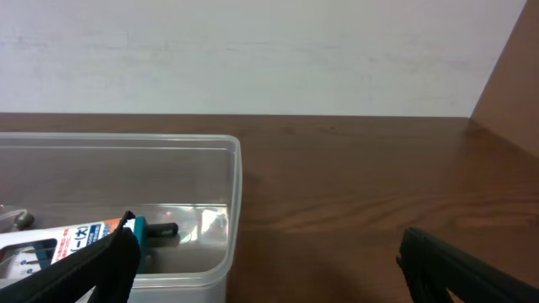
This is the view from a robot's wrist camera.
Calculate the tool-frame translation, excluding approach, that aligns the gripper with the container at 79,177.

left: 22.9 cm, then down: 9.5 cm

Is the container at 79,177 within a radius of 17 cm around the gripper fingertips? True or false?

false

